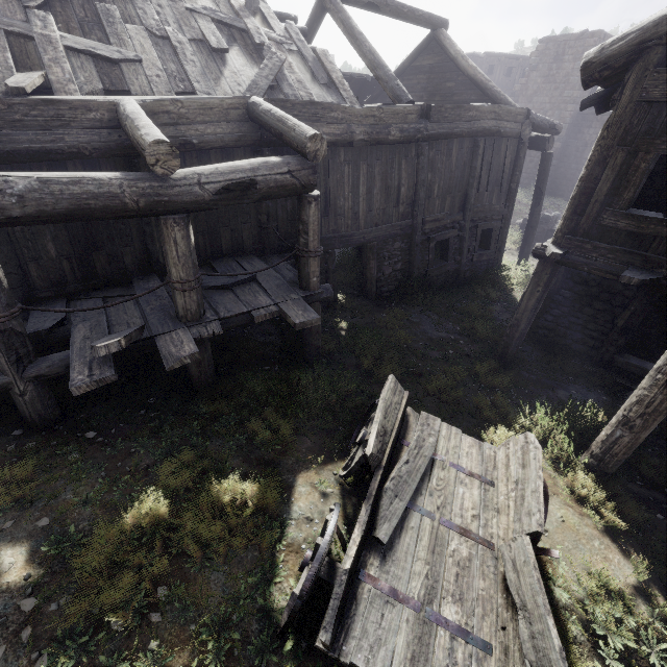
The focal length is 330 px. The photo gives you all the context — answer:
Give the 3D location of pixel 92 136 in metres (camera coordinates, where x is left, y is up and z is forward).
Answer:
(3.98, 3.26, 5.50)

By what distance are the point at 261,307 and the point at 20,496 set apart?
3925mm

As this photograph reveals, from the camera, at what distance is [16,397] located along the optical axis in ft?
15.1

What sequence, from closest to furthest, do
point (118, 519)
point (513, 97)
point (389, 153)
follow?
point (118, 519) < point (389, 153) < point (513, 97)

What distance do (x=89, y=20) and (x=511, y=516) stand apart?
36.5ft

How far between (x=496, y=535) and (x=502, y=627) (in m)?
0.89

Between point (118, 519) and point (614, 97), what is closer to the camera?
point (118, 519)

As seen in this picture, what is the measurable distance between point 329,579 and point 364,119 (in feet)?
29.4

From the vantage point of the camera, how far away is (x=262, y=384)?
593cm

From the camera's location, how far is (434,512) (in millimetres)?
3803

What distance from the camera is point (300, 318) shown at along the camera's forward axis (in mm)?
5797

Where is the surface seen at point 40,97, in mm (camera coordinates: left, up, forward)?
(4649, 3741, 5285)

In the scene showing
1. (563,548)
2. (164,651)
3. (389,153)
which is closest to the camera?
(164,651)

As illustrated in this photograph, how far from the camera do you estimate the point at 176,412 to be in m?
5.64

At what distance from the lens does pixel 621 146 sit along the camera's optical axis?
5762 mm

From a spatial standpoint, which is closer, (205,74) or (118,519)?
(118,519)

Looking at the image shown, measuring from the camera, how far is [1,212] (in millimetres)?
3770

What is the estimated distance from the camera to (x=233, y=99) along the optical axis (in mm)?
6383

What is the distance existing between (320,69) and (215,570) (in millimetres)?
10630

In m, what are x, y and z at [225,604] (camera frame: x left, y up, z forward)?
(1.08, -2.72, 3.34)

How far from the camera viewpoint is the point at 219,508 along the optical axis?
4.04 m

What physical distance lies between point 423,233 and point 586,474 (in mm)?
7708

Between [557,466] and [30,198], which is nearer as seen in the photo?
[30,198]
